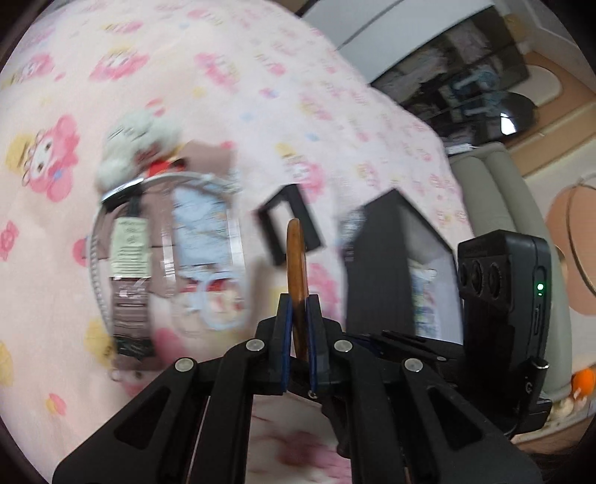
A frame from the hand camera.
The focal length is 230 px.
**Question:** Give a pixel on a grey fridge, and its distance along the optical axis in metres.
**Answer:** No grey fridge in view, so I can't say.

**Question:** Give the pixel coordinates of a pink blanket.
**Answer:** 224,75

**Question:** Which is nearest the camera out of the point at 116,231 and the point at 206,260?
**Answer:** That would be the point at 116,231.

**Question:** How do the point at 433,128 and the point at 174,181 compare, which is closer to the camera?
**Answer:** Pretty sure it's the point at 174,181.

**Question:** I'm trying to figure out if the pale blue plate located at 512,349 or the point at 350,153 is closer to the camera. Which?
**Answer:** I'd need a view that shows the pale blue plate, and this one doesn't.

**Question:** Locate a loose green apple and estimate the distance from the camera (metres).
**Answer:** I don't see the loose green apple anywhere in the frame.

